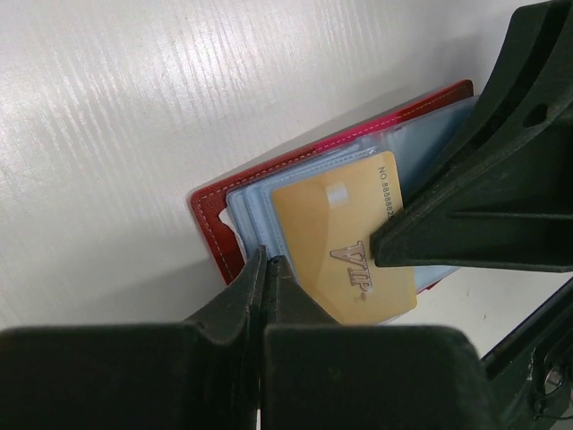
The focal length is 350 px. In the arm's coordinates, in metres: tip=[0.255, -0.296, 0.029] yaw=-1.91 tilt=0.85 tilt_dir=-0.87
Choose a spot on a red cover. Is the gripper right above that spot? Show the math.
Red cover: pixel (208, 202)
Where the gripper would land: (259, 255)
Error right in the image ~ -0.024 m
Error up in the image ~ 0.026 m
Image right, in the arm's axes = (cos(yaw), sin(yaw)) = (cos(-1.91), sin(-1.91)) = (-0.333, -0.943)
Image up, in the arm's axes = (-sin(yaw), cos(yaw)) = (0.943, -0.333)
Move = error right * image right + error up * image up = -0.024 * (-0.333, -0.943) + 0.026 * (0.943, -0.333) = (0.033, 0.014) m
New position = tip + move = (0.255, -0.296) + (0.033, 0.014) = (0.288, -0.282) m
Distance to move = sqrt(0.033**2 + 0.014**2) = 0.036 m
Lined up (within 0.02 m)? 0.036 >= 0.02, so no
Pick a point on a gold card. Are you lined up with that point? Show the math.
Gold card: pixel (331, 210)
Where the gripper would land: (259, 255)
Error right in the image ~ 0.024 m
Error up in the image ~ 0.022 m
Image right, in the arm's axes = (cos(yaw), sin(yaw)) = (cos(-1.91), sin(-1.91)) = (-0.333, -0.943)
Image up, in the arm's axes = (-sin(yaw), cos(yaw)) = (0.943, -0.333)
Move = error right * image right + error up * image up = 0.024 * (-0.333, -0.943) + 0.022 * (0.943, -0.333) = (0.013, -0.030) m
New position = tip + move = (0.255, -0.296) + (0.013, -0.030) = (0.268, -0.326) m
Distance to move = sqrt(0.013**2 + (-0.030)**2) = 0.033 m
Lined up (within 0.02 m)? 0.033 >= 0.02, so no
